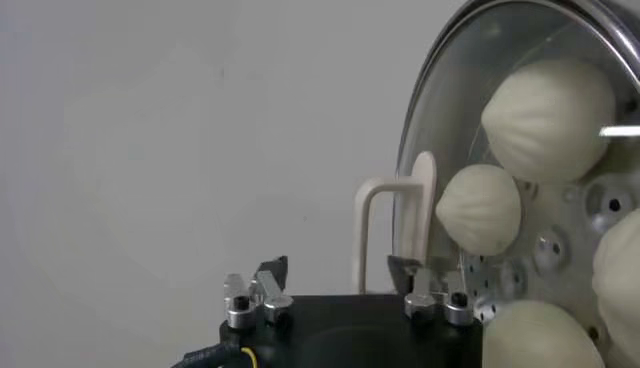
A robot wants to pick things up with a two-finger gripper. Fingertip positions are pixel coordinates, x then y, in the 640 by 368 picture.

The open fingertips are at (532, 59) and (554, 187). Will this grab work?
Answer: Yes

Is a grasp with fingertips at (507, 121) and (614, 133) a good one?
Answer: Yes

